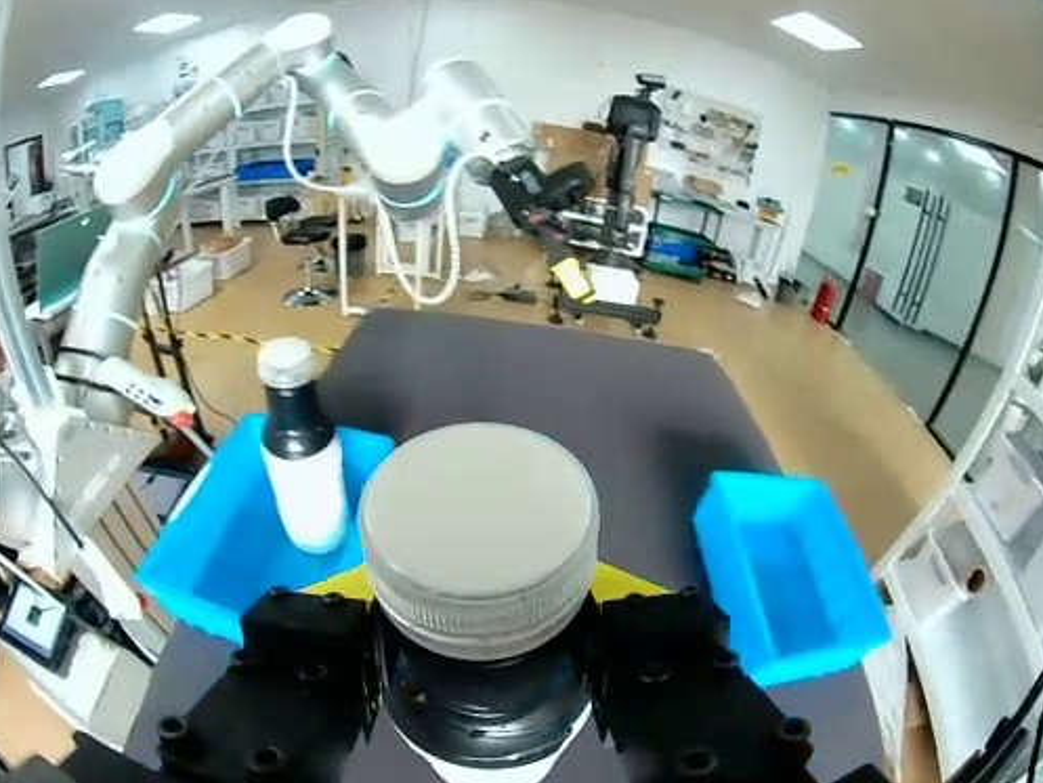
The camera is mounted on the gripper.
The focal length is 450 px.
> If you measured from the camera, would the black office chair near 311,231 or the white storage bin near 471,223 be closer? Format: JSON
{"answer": "black office chair"}
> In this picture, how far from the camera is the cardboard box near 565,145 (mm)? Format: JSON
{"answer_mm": 3570}
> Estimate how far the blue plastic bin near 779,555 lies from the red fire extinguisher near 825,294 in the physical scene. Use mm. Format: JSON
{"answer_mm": 4425}
